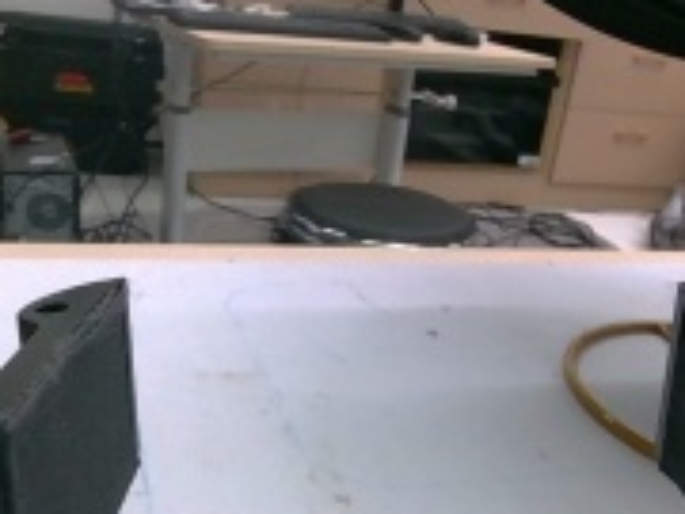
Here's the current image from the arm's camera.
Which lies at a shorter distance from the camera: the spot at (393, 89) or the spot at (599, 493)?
the spot at (599, 493)
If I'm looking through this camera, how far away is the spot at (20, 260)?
0.42 m
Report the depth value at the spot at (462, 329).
0.41 m
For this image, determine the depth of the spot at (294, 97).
2.67 m
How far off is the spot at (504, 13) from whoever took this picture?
2.78 m
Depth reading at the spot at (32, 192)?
1.63 m
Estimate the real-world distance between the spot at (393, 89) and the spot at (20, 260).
1.82 m
